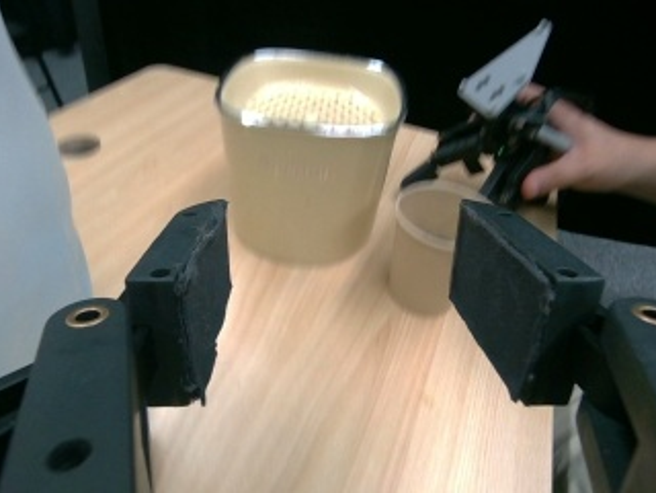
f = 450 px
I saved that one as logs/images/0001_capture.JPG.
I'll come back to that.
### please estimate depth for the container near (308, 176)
Approximately 12.7 inches

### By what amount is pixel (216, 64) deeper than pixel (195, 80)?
Approximately 28.0 inches

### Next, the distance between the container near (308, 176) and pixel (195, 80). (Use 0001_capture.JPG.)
Approximately 17.1 inches

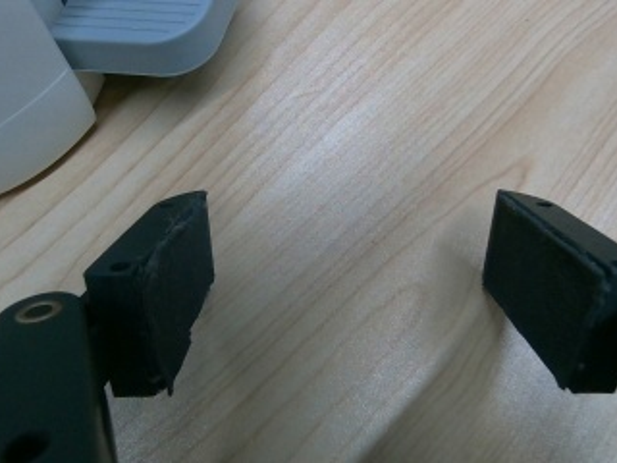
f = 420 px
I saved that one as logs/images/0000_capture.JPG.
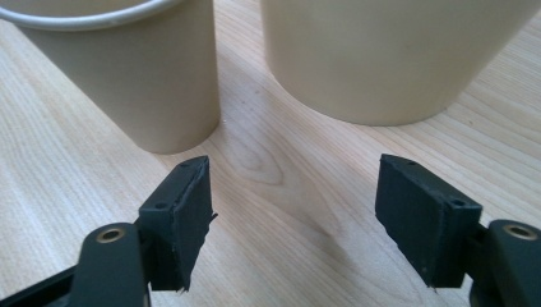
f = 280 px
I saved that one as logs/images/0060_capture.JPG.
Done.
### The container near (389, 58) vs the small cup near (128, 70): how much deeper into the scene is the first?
Approximately 1.0 inches

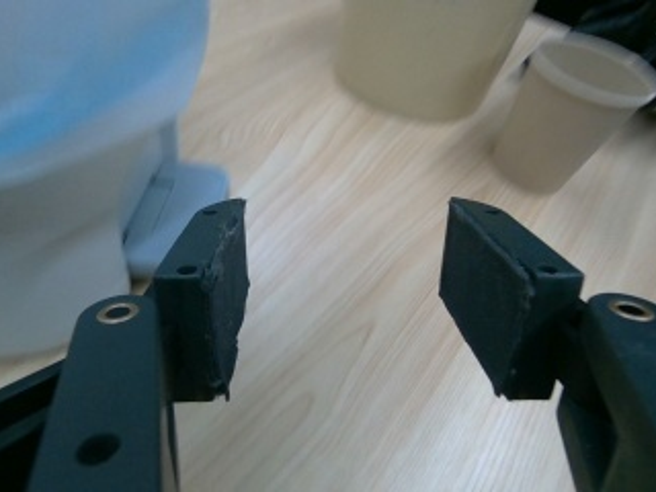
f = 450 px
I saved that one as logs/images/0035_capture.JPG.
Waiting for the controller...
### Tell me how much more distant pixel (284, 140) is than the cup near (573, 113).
Approximately 1.9 inches

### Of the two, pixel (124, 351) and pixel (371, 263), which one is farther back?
Pixel (371, 263)

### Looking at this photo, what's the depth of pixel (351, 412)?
Approximately 7.8 inches

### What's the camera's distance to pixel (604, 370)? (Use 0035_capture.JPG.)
Approximately 2.6 inches

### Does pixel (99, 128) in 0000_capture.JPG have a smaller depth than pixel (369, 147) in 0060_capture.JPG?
Yes

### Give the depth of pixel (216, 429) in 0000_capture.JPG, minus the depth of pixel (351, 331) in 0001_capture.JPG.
-9.6 inches

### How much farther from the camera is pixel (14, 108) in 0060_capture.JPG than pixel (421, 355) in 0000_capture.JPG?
2.6 inches

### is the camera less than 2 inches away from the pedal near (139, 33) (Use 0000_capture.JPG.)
No

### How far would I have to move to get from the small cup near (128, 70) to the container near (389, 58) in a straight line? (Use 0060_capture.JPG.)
Approximately 4.1 inches

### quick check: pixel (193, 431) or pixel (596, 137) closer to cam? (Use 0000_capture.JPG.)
Pixel (193, 431)

